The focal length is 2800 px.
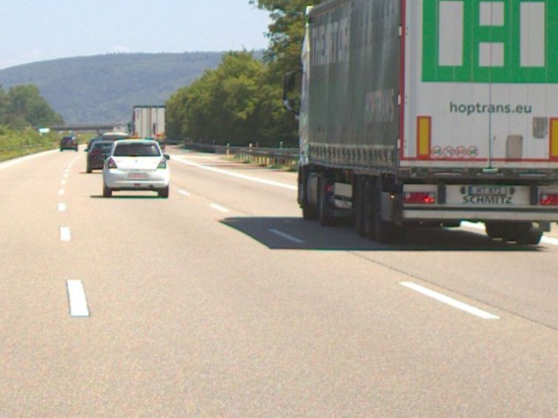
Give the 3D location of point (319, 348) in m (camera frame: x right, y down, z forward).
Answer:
(0.30, 1.01, 20.39)

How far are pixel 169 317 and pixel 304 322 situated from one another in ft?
4.25

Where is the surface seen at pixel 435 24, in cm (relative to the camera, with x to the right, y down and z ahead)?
(205, -241, 3695)

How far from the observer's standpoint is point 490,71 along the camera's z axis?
37.5 metres

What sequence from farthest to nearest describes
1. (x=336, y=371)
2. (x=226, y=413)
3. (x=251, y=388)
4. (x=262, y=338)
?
(x=262, y=338), (x=336, y=371), (x=251, y=388), (x=226, y=413)

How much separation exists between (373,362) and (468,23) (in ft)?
61.2

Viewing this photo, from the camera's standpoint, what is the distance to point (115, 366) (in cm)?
1861

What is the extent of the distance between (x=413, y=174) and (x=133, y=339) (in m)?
19.4

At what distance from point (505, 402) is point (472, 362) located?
2.97 meters

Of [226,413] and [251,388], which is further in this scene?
[251,388]

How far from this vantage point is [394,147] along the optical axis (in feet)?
137

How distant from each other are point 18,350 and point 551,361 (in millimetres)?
3711

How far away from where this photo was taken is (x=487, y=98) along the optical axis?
37.5 metres

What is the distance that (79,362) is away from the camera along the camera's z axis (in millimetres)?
18883

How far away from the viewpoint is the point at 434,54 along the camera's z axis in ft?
121

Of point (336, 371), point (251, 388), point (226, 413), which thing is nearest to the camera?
point (226, 413)

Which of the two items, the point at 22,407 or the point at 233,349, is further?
the point at 233,349

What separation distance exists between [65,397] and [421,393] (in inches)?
85.0

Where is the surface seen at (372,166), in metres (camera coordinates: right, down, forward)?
(1.54, -0.70, 46.66)

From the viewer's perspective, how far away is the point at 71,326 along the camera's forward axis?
22483mm

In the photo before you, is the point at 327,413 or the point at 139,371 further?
the point at 139,371

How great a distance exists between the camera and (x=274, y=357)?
19565 millimetres

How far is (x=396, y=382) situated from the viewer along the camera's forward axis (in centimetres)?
1769
